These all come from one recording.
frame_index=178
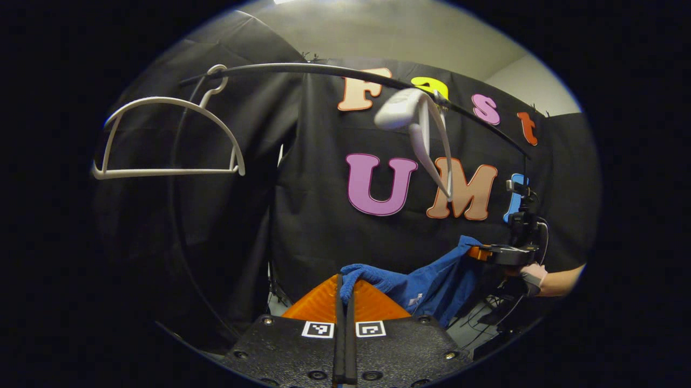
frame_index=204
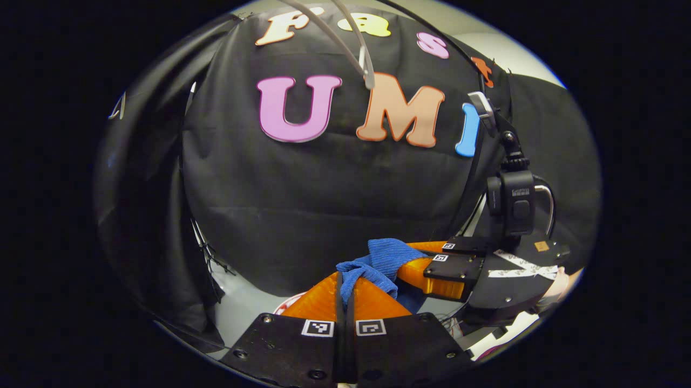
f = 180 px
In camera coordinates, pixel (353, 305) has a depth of 3.2 inches.
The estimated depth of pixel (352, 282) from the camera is 4.4 inches.
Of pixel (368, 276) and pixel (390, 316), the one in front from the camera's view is pixel (390, 316).
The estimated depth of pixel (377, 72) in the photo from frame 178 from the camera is 26.1 inches.
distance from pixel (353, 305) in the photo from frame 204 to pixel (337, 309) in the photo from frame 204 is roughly 0.4 inches
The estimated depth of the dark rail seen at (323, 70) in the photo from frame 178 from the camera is 6.6 inches.
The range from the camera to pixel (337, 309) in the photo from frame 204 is 3.1 inches.
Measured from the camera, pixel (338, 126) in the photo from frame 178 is 28.9 inches away.
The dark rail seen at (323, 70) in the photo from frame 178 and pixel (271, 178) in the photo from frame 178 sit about 25.9 inches from each other.
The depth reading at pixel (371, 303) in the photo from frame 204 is 3.3 inches.
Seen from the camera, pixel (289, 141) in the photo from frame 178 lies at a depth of 30.8 inches.
